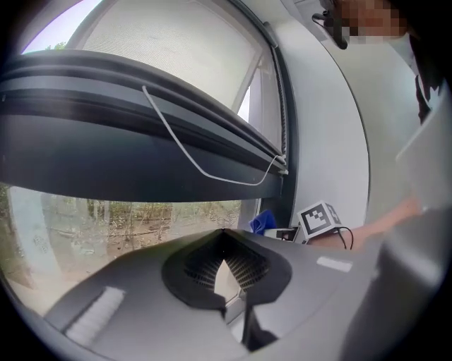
The length of the cloth is about 8 cm.
The distance from the camera to the cloth is 29 cm.
